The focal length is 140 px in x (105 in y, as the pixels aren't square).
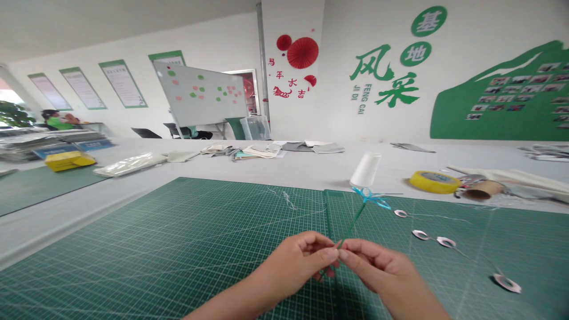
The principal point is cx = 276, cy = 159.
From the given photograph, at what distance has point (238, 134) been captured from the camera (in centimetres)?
265.4

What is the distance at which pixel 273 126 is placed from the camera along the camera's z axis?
2.89 metres

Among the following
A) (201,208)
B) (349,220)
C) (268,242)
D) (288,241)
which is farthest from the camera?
(201,208)

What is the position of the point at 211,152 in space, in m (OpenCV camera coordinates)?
(-0.444, -0.063, 0.935)

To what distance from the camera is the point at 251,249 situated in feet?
0.94

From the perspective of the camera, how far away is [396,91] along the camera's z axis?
7.979ft

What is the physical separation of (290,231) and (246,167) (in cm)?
45.6

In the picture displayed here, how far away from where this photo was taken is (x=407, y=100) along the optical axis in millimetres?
2462

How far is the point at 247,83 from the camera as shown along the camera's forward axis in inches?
115.28

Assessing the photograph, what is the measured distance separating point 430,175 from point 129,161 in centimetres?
144.0

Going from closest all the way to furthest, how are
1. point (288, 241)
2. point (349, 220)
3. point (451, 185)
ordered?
1. point (288, 241)
2. point (349, 220)
3. point (451, 185)

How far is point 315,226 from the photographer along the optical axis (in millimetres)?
337

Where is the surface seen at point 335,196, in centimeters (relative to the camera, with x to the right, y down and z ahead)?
(19.0, 15.8, 44.7)

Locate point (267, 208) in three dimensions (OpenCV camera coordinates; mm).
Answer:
(-28, 190, 401)

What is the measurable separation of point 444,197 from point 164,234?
2.717 ft

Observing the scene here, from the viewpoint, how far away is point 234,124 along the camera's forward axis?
8.314 ft

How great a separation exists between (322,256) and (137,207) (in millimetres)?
580

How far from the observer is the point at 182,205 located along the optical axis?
0.44 metres

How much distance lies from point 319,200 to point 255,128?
2674mm

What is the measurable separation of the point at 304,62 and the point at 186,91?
1826 millimetres

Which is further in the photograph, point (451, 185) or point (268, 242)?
point (451, 185)

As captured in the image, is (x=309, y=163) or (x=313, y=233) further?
(x=309, y=163)

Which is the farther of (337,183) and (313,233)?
(337,183)
